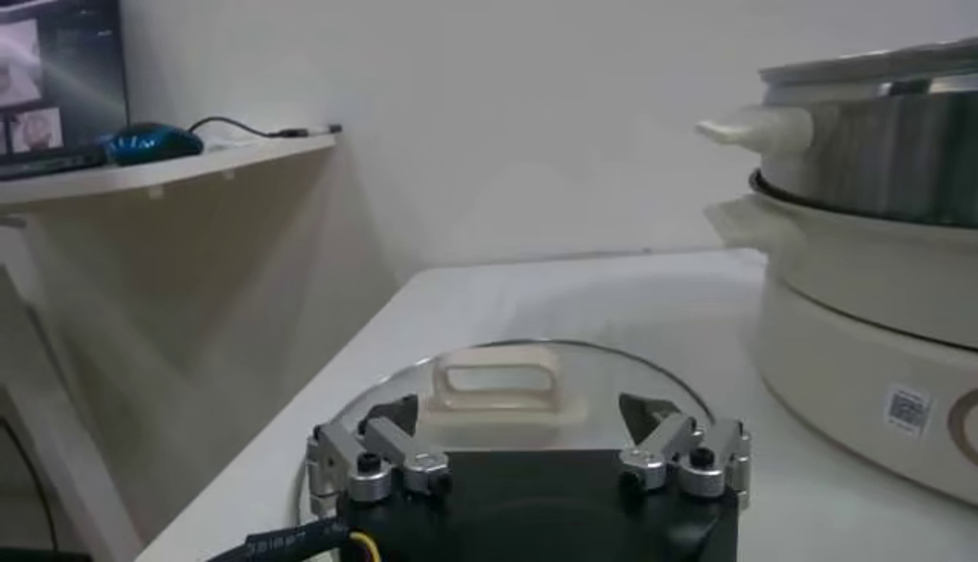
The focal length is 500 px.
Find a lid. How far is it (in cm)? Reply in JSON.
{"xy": [527, 393], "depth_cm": 33.0}
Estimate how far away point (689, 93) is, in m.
0.607
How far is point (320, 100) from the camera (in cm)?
70.6
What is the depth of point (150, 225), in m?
0.823
